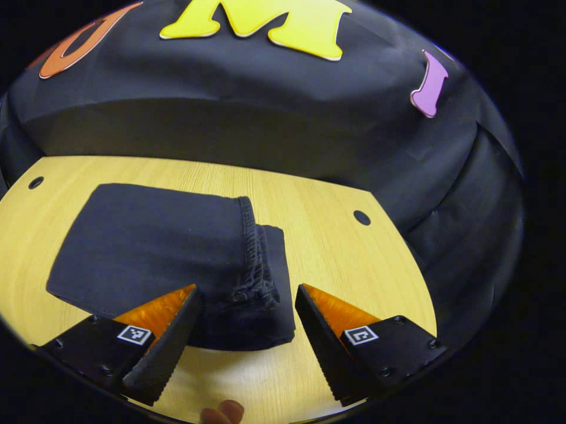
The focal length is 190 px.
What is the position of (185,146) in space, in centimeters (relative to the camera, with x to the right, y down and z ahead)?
(-18.8, -15.0, 31.7)

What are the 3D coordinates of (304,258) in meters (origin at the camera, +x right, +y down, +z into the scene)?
(0.035, 0.085, 0.296)

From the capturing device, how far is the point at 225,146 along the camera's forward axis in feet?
1.111

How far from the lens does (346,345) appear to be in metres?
0.065

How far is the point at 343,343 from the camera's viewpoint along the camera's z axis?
2.71 inches

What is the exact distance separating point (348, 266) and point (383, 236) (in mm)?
174

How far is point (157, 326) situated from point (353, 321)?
0.110m

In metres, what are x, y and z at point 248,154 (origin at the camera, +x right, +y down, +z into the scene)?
(-0.066, -0.134, 0.363)

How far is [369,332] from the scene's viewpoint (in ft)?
0.225

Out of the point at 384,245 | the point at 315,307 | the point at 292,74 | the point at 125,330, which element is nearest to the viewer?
the point at 125,330

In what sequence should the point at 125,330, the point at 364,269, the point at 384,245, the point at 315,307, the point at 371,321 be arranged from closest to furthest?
1. the point at 125,330
2. the point at 371,321
3. the point at 315,307
4. the point at 364,269
5. the point at 384,245

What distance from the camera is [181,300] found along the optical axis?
0.340 ft

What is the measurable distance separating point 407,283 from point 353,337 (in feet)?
1.308

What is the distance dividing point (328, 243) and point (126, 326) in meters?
0.328

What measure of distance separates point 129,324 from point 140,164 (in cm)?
37.1

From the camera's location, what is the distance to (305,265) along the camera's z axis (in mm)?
287

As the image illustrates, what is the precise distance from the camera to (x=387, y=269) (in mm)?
350

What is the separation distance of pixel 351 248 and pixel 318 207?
12.0cm

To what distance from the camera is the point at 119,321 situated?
5.6 cm

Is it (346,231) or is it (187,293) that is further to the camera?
(346,231)

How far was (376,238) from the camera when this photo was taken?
16.00 inches

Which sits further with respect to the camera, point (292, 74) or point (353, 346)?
point (292, 74)
